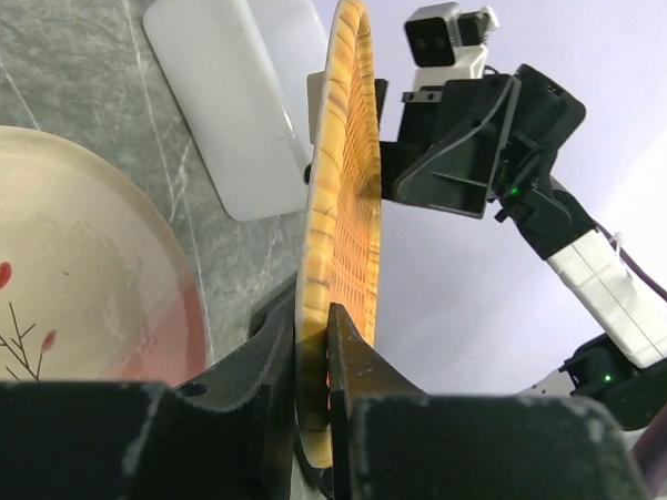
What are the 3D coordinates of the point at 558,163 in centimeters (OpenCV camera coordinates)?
(39.0, -15.0, 74.9)

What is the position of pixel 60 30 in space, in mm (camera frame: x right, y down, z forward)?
(-225, -181, 357)

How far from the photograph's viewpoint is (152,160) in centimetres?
41.9

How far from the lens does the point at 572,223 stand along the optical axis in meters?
0.401

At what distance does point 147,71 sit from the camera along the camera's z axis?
1.489 ft

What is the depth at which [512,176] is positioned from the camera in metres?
0.397

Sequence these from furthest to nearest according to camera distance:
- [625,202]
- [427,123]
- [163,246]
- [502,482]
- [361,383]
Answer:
[625,202] > [427,123] > [163,246] > [361,383] > [502,482]

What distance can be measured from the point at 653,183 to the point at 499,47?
1.127 feet

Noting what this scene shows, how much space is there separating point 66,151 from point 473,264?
2.337ft

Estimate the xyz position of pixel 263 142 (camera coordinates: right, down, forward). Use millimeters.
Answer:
(-73, -113, 458)

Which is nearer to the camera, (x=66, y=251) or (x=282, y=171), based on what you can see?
(x=66, y=251)

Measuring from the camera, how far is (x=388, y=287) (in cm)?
87.0

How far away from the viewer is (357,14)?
0.539 feet

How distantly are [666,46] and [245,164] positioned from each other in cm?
67.8

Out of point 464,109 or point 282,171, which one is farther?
point 282,171

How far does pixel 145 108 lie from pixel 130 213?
181mm

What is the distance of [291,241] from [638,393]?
1.587 feet

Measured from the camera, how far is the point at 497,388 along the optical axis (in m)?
0.880

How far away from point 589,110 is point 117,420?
2.800 ft

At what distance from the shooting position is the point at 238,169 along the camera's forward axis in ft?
1.596

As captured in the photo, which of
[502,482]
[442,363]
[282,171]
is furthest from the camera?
[442,363]

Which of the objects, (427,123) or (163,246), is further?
(427,123)

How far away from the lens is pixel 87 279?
0.831 feet
